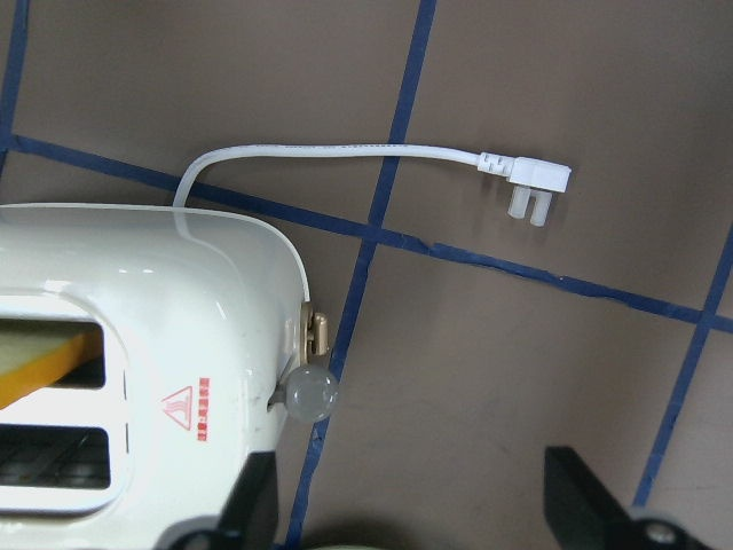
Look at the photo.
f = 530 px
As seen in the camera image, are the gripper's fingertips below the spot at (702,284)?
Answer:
Yes.
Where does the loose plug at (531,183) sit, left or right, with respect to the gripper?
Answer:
I'm going with right.
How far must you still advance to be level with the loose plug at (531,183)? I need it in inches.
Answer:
I'd say 6.6 inches.
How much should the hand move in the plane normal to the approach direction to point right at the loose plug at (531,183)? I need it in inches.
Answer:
Go 3.4 inches to the right and 3.9 inches up.
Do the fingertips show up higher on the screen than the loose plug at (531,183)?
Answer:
No.
